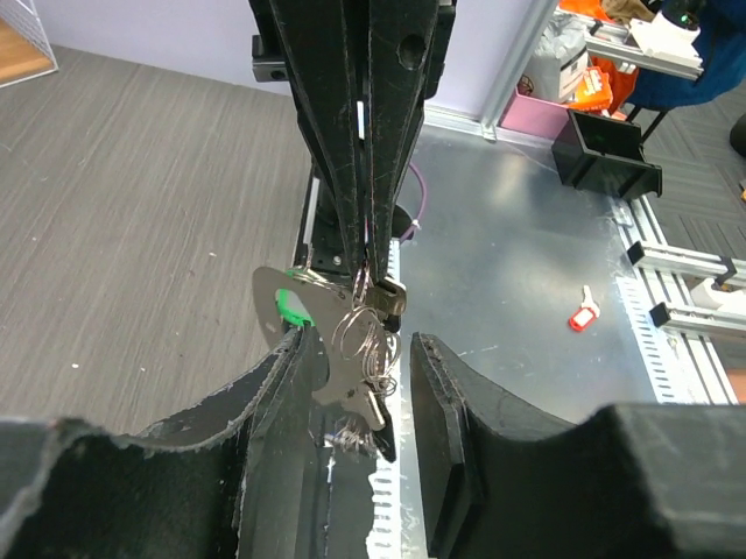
Q1. Would a 2 cm advance of the TCP along its approach vector fall short of the keys?
1. Yes
2. No
A1. 2.

